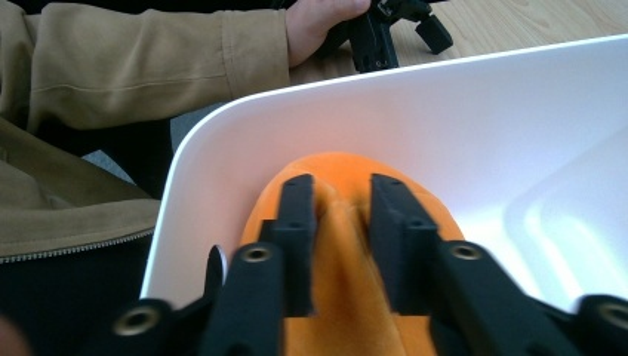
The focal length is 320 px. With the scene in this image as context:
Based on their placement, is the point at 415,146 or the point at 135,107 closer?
the point at 415,146

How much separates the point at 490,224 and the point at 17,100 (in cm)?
41.5

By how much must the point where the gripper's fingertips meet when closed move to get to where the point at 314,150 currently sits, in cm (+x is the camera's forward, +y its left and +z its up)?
(5.9, 0.8, 2.1)

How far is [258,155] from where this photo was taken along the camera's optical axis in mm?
167

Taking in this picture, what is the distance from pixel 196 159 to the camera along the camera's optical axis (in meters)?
0.144

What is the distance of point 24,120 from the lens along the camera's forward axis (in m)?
0.300

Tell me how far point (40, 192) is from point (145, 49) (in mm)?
155

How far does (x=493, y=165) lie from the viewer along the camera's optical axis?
0.204 m

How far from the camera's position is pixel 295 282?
7.8 centimetres

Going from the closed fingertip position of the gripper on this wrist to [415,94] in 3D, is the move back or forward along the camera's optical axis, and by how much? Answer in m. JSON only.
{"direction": "forward", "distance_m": 0.037}

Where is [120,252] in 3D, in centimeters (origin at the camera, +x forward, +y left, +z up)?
(25.6, 15.4, -6.0)

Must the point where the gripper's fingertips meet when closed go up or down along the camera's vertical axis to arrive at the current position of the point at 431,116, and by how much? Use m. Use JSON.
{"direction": "up", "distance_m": 0.038}

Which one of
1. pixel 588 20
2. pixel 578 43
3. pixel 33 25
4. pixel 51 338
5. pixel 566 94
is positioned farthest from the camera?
pixel 588 20

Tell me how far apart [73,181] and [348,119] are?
0.326 metres

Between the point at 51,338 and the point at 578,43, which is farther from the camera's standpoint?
the point at 51,338

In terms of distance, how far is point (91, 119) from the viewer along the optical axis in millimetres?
319

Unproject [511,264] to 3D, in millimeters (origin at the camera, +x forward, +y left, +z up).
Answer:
(228, -141, -62)

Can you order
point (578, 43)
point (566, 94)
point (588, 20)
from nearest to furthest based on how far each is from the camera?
point (578, 43) → point (566, 94) → point (588, 20)

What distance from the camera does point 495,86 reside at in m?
0.151

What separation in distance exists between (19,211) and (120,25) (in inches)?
7.33

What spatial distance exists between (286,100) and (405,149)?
76 mm

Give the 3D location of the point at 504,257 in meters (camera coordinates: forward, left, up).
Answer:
(0.231, -0.138, -0.057)

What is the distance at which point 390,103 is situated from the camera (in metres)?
0.152

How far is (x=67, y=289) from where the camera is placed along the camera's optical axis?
0.754 feet

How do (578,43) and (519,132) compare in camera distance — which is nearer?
(578,43)

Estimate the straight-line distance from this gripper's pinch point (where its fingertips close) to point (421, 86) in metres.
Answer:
0.072

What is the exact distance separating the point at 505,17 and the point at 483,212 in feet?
0.974
